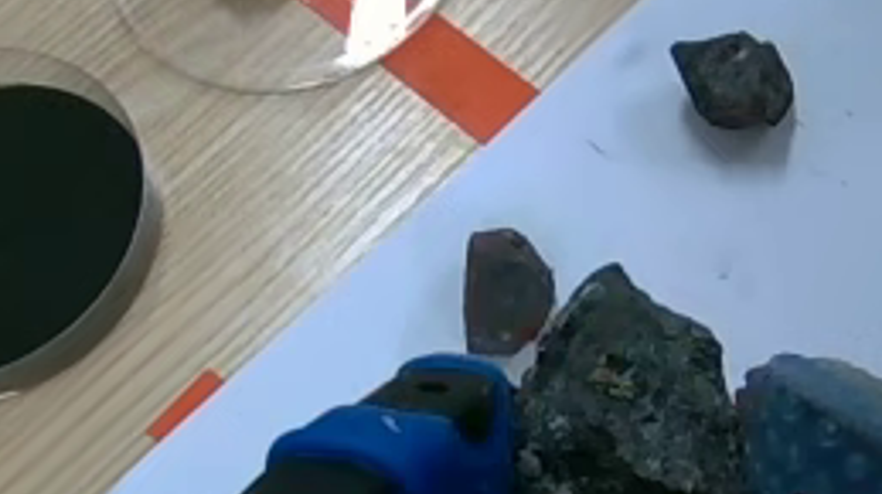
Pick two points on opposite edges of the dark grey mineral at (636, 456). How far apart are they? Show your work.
True span ≈ 2.2 cm
Endpoints: (520, 453), (741, 460)
Apparent span = sqrt((741 - 520)^2 + (460 - 453)^2) = 221 px
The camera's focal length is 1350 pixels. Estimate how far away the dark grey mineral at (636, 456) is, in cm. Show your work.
Depth = focal length * true span / apparent span = 1350 * 2.2 / 221 = 13.4 cm
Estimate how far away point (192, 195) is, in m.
0.319
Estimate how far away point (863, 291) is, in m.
0.295
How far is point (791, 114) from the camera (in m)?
0.313
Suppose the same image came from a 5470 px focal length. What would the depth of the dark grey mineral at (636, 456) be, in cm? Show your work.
Depth = focal length * true span / apparent span = 5470 * 2.2 / 221 = 54.5 cm
